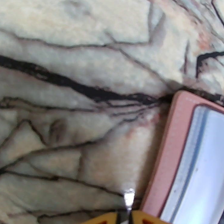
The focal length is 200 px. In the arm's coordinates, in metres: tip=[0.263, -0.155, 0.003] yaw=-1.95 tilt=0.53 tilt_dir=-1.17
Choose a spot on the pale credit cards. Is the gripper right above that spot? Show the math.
Pale credit cards: pixel (209, 164)
Going straight down, the gripper lands at: (115, 211)
Error right in the image ≈ 0.051 m
Error up in the image ≈ 0.020 m
Image right, in the arm's axes = (cos(yaw), sin(yaw)) = (cos(-1.95), sin(-1.95)) = (-0.370, -0.929)
Image up, in the arm's axes = (-sin(yaw), cos(yaw)) = (0.929, -0.370)
Move = error right × image right + error up × image up = 0.051 × (-0.370, -0.929) + 0.020 × (0.929, -0.370) = (0.000, -0.055) m
New position = tip + move = (0.263, -0.155) + (0.000, -0.055) = (0.263, -0.210) m
Length of the move = √(0.000² + (-0.055)²) = 0.055 m
Lined up (within 0.02 m)? 0.055 ≥ 0.02, so no
